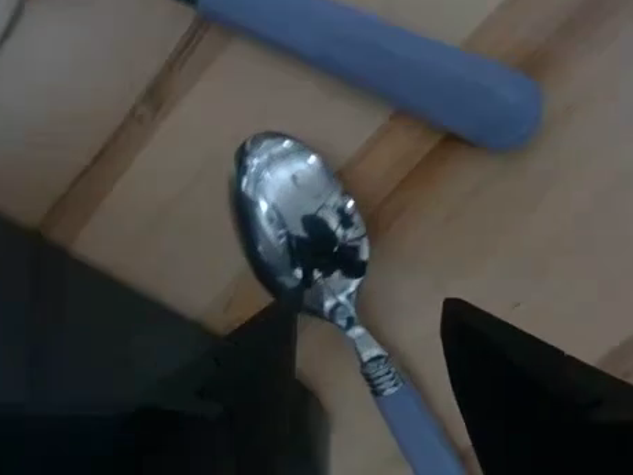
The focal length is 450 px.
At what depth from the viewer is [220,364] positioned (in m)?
0.07

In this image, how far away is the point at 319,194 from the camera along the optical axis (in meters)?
0.11

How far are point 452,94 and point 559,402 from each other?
7.0 cm

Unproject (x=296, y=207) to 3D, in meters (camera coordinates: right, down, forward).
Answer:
(-0.005, -0.008, 0.112)

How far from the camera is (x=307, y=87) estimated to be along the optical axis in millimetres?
110

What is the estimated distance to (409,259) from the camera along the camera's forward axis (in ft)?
0.39

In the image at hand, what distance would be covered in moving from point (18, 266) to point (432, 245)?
0.406ft

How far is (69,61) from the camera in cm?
11.6

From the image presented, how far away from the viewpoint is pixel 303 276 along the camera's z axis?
0.12 meters

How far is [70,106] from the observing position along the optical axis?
12.0 cm

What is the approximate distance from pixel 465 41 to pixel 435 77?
0.45 inches

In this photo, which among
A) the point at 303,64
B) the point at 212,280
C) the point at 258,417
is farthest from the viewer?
the point at 212,280

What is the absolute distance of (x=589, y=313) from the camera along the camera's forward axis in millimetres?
117

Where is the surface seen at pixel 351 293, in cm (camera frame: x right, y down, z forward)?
(0.9, 1.5, 11.7)

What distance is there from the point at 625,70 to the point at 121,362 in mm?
158

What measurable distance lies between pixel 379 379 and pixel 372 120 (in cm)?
7.0

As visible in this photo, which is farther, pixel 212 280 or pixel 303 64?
pixel 212 280

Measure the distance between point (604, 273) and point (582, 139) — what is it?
0.04 meters

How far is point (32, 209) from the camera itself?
131 millimetres

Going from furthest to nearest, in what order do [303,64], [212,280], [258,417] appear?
1. [212,280]
2. [303,64]
3. [258,417]

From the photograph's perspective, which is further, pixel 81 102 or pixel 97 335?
pixel 97 335

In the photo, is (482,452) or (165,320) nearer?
(482,452)

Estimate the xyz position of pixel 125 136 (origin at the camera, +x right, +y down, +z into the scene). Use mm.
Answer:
(-50, -27, 120)
